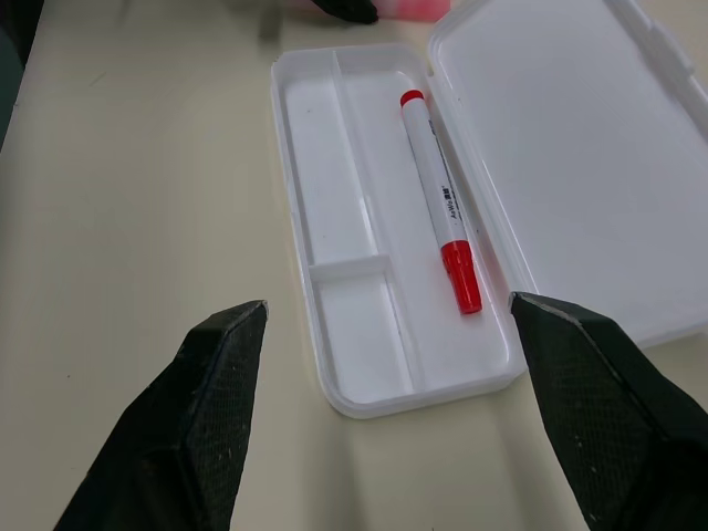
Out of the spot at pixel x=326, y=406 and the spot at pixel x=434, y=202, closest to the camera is the spot at pixel x=326, y=406.
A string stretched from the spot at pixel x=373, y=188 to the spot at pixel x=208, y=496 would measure 17.5 cm.
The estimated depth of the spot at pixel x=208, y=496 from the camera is 6.5 cm.
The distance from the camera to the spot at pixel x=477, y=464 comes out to 16.5 cm.
